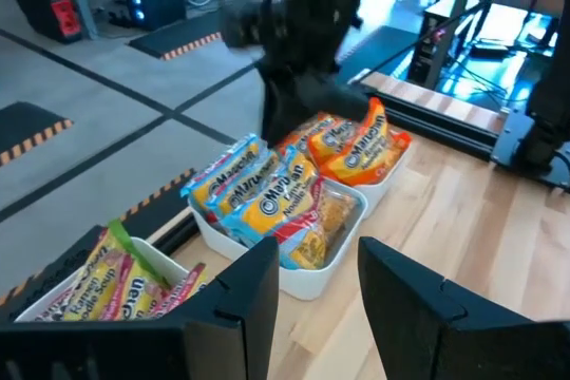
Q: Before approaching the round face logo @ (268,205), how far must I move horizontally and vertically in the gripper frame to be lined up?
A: 0.033 m to the left, 0.092 m down
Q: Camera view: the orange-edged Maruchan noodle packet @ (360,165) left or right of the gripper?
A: right
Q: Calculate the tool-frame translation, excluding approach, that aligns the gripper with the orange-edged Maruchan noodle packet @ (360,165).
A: 0.086 m to the right, 0.065 m down
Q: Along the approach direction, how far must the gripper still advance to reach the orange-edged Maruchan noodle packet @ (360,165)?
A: 0.347 m
